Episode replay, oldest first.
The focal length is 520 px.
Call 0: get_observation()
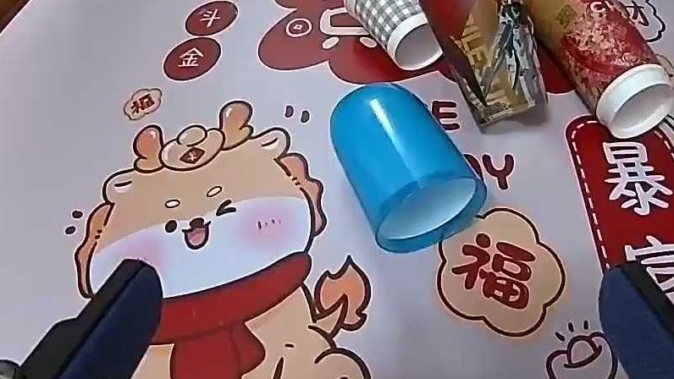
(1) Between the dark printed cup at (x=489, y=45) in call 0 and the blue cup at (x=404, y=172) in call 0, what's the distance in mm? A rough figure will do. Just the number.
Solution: 116
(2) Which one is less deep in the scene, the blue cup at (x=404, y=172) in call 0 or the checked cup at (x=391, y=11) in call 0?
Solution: blue cup
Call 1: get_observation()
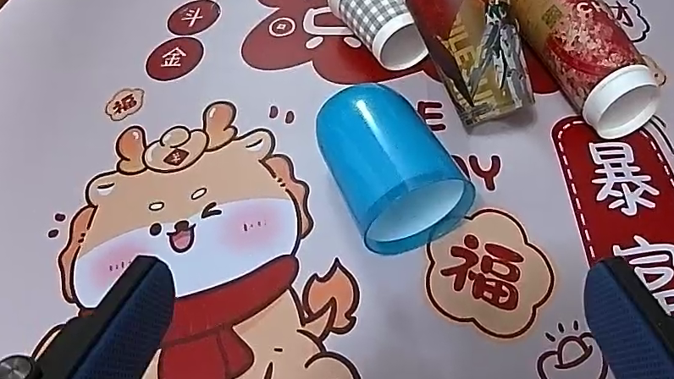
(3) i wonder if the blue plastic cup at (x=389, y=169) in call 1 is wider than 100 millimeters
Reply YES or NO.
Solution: NO
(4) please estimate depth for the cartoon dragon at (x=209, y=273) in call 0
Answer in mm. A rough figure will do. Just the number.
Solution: 311
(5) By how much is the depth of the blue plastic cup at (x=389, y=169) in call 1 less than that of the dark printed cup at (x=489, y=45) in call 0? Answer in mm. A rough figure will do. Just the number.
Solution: 54
